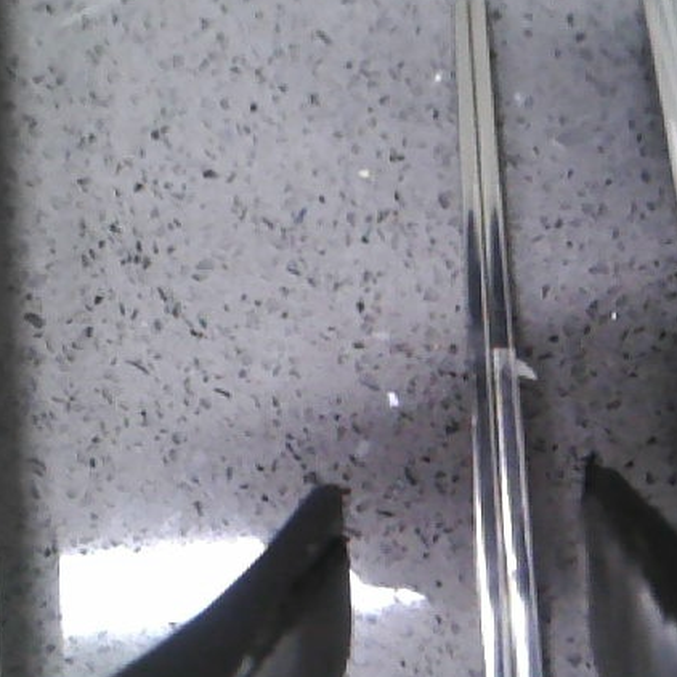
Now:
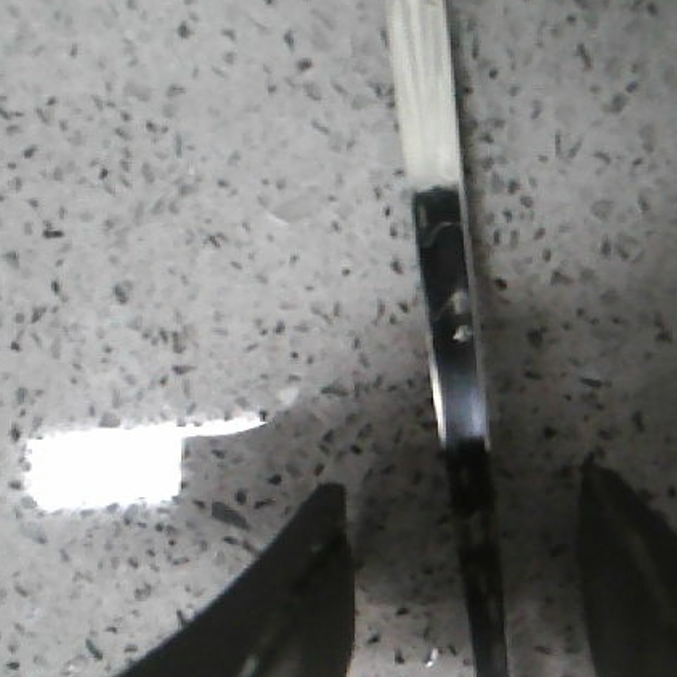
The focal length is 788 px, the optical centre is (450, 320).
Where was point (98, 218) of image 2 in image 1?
[429, 145]
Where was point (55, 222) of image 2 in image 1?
[398, 148]
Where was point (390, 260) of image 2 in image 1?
[641, 172]
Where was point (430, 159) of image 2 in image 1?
[674, 96]
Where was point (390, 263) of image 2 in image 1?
[641, 174]
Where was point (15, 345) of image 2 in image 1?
[364, 238]
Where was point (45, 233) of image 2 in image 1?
[391, 156]
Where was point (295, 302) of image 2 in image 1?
[571, 203]
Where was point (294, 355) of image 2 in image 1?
[569, 242]
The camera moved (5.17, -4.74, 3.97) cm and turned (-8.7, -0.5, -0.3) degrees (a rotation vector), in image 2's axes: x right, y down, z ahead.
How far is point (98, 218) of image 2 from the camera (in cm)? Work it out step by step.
Match in image 1: (429, 145)
Lens distortion: small
Corrected for the turn = (429, 145) rotated by (8.7, 0.5, 0.3) degrees = (436, 14)
Parallax in x = 436 - 98 = 338 px
Pixels from centre = 436 - 450 = -14 px
Depth = (focal length * move right - pixels from centre * move ahead) / parallax = (788 * 5.17 - (-14) * 3.97) / 338 = (4073.96 - (-55.58)) / 338 = 4129.54 / 338 = 12.2 cm
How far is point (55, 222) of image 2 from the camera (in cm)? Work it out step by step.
Match in image 1: (398, 148)
Lens distortion: small
Corrected for the turn = (398, 148) rotated by (8.7, 0.5, 0.3) degrees = (404, 17)
Parallax in x = 404 - 55 = 349 px
Pixels from centre = 404 - 450 = -46 px
Depth = (focal length * move right - pixels from centre * move ahead) / parallax = (788 * 5.17 - (-46) * 3.97) / 349 = (4073.96 - (-182.62)) / 349 = 4256.58 / 349 = 12.2 cm
